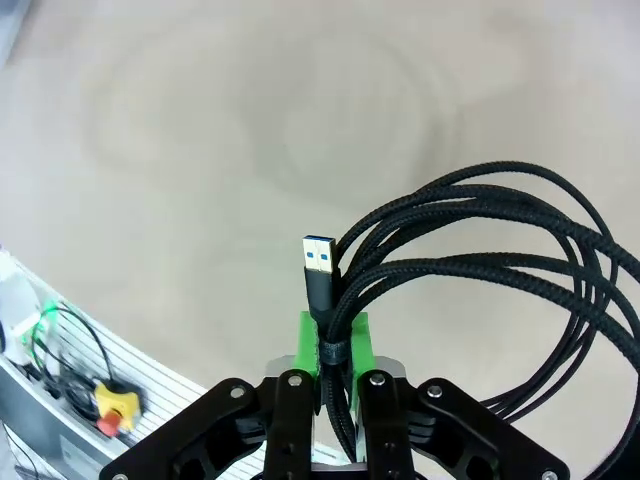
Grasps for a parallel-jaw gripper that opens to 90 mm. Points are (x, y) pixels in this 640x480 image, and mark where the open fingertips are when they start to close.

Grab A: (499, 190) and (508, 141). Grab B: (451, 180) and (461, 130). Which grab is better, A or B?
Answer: A

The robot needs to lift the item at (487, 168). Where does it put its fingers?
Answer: [[503, 191], [511, 142]]

